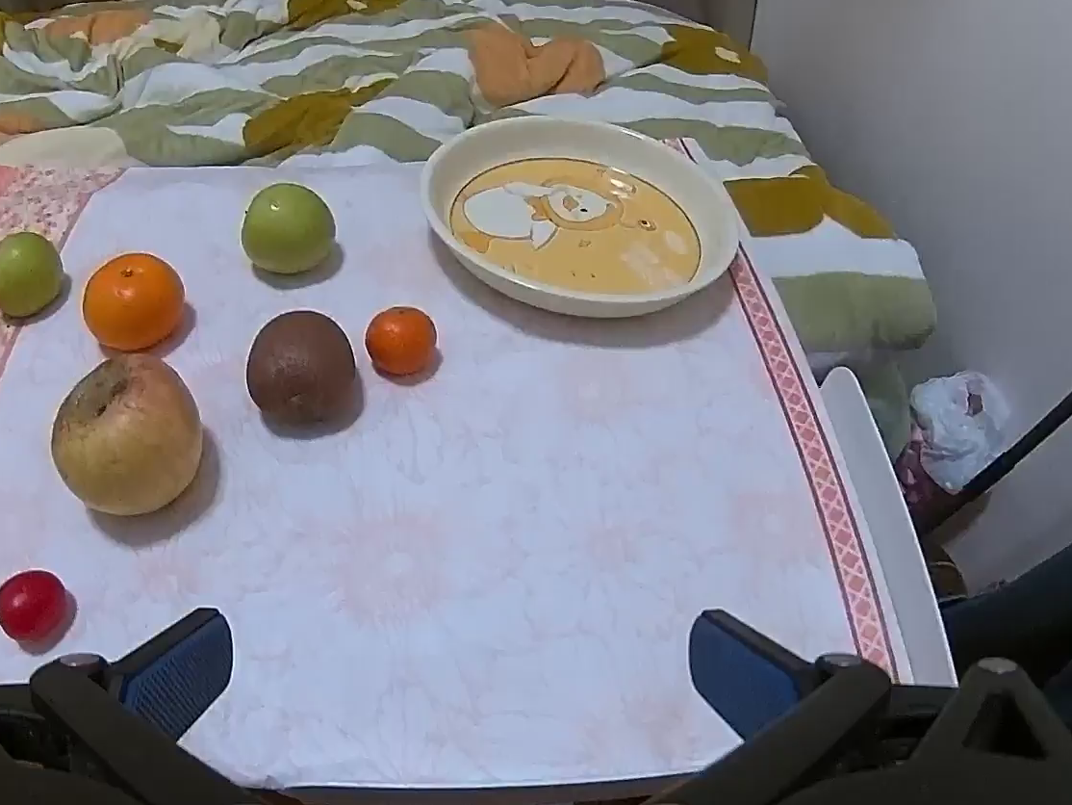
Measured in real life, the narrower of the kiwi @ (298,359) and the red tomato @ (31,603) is the red tomato.
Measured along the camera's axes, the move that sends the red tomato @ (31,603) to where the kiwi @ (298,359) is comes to 11 cm to the right, 11 cm up and 6 cm forward.
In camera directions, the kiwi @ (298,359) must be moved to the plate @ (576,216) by 15 cm to the right, 11 cm up and 12 cm forward.
